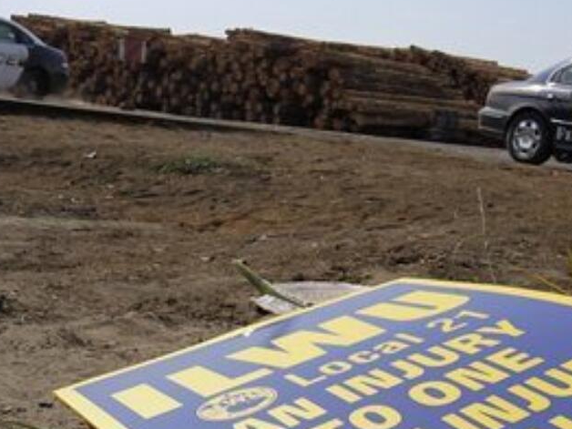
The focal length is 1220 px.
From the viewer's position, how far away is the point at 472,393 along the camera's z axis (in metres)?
2.97

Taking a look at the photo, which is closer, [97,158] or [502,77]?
[97,158]

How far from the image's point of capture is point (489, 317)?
11.1ft

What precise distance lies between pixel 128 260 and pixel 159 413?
3802 mm

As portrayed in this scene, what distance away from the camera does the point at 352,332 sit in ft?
11.5

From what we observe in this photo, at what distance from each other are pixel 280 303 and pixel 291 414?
6.64 ft

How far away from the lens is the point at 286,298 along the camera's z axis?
434 cm

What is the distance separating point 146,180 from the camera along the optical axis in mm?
10358

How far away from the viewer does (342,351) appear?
3352 millimetres

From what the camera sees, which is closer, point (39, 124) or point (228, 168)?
point (228, 168)

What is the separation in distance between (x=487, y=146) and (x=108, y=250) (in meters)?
18.1

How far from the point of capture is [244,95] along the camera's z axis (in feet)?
82.1

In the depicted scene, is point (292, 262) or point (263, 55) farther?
point (263, 55)

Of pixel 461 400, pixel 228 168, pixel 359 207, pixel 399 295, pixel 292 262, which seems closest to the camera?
pixel 461 400

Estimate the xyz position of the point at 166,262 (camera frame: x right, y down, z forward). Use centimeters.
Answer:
(-69, 28, 695)

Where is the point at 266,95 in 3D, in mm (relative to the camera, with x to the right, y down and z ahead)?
(-394, -2395, 24504)

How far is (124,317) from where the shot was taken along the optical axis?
5343 millimetres

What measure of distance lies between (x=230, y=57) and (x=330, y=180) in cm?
1564

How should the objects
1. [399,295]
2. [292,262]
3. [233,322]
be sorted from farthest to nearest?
[292,262] → [233,322] → [399,295]

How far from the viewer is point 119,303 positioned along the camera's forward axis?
18.6ft

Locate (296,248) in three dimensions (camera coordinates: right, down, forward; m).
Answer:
(0.06, 0.20, 7.23)

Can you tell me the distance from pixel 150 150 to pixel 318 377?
27.9 ft

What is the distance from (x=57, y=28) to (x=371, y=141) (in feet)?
46.9
